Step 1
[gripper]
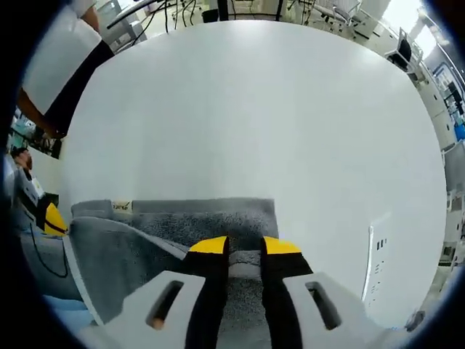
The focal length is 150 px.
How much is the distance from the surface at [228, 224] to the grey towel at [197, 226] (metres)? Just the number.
0.030
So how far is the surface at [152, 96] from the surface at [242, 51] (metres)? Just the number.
0.160
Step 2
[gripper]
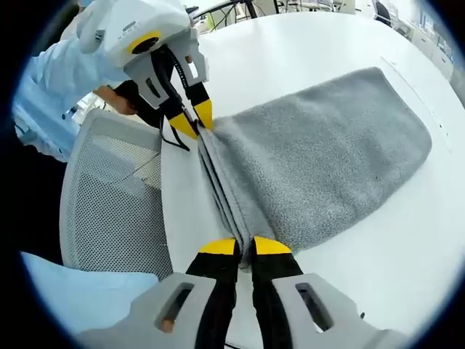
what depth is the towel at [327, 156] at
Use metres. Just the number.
0.147
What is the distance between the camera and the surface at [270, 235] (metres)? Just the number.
0.130
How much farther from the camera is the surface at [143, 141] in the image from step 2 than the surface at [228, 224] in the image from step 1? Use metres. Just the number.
0.123
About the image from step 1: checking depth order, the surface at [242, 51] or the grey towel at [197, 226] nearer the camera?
grey towel at [197, 226]
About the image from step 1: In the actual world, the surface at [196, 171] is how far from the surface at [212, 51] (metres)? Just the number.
0.207
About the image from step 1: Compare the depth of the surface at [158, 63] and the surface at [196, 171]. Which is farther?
surface at [158, 63]
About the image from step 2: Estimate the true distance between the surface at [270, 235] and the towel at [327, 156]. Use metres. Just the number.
0.102
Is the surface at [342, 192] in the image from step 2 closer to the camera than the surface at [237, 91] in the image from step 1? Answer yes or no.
yes
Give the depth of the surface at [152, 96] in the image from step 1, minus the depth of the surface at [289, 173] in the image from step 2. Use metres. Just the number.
0.025
